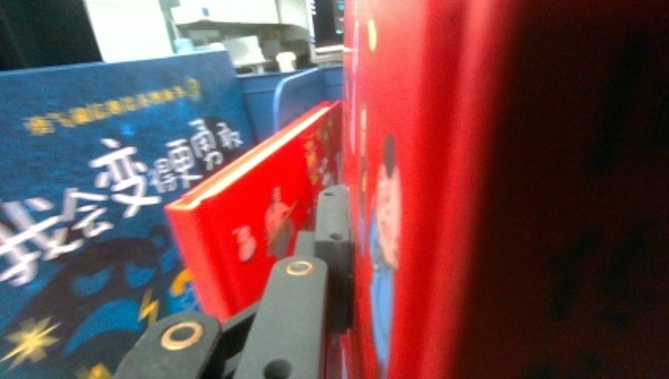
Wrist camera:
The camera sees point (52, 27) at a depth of 1.154 meters.
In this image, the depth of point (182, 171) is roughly 0.215 meters.
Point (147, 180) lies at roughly 0.191 meters from the camera.
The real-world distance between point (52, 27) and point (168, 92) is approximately 1.363 meters.
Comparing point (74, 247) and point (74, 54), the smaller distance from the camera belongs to point (74, 247).
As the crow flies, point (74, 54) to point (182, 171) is 1.357 meters.
